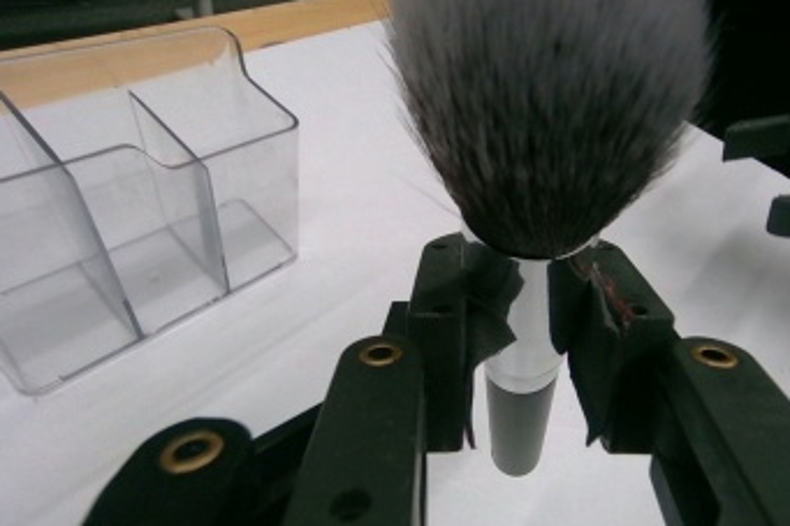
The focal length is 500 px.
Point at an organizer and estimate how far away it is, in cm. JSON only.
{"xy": [105, 228], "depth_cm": 17.1}
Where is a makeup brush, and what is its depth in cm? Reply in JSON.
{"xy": [552, 61], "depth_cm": 5.6}
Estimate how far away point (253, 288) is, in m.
0.255
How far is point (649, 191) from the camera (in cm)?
39.8
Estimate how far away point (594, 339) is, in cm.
8.3
